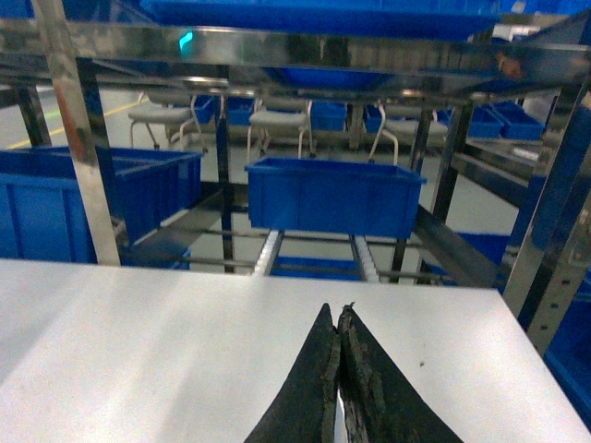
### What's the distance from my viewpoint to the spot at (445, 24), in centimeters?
42.9 cm

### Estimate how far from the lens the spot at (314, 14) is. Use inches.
16.6 in

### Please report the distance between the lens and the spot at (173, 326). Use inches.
19.2 in

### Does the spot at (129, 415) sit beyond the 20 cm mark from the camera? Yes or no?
yes

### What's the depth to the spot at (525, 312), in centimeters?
65.9 cm

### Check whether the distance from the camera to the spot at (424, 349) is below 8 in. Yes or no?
no

